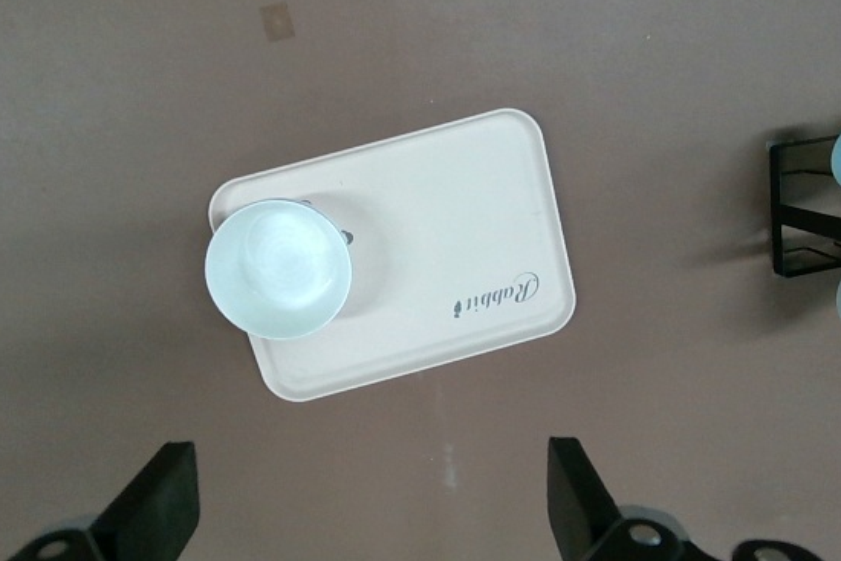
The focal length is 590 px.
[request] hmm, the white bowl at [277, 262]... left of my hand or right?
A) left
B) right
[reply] A
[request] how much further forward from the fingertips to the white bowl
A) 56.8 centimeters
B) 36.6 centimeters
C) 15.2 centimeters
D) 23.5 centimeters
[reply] B
